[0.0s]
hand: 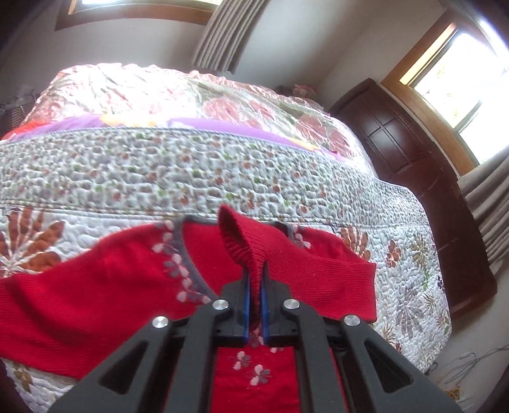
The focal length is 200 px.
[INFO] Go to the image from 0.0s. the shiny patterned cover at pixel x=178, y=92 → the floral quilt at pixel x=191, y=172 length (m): 0.786
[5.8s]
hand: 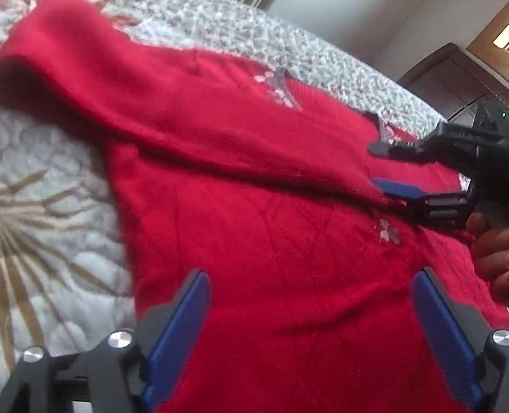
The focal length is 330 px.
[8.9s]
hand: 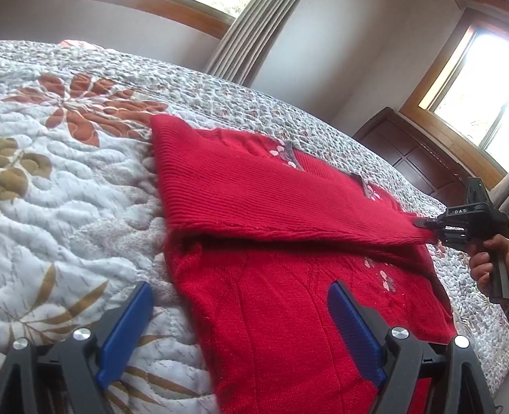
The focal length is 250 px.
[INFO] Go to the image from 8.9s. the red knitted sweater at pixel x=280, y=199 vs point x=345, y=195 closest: red knitted sweater at pixel x=280, y=199
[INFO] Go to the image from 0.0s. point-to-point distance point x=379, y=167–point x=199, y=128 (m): 1.218
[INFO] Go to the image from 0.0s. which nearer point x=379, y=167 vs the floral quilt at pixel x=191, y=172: floral quilt at pixel x=191, y=172
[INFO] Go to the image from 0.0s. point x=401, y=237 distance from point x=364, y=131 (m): 1.037
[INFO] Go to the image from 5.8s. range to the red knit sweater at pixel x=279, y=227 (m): 0.212
